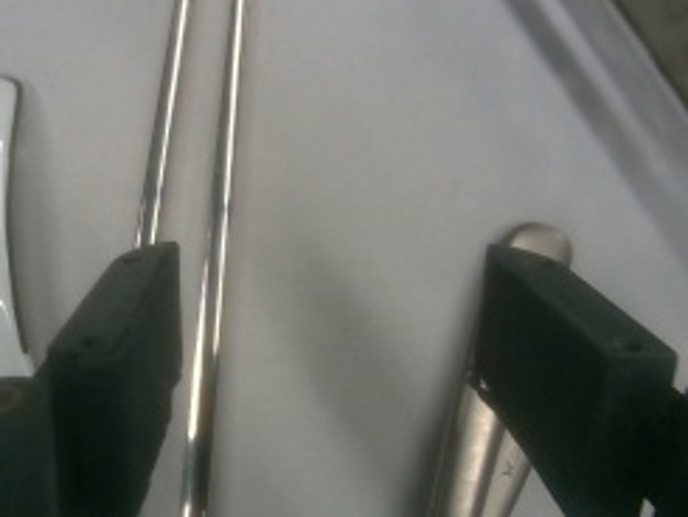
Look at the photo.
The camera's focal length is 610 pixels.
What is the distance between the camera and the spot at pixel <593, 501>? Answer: 7.6 cm
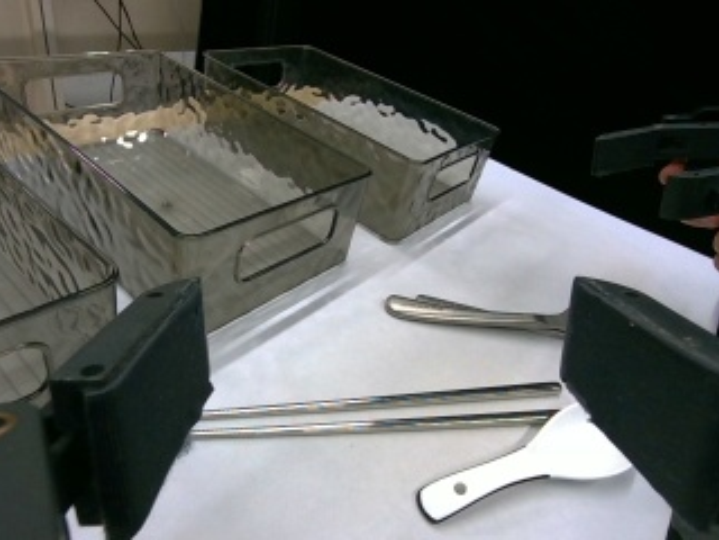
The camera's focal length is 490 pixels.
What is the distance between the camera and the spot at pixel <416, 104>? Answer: 51.5 cm
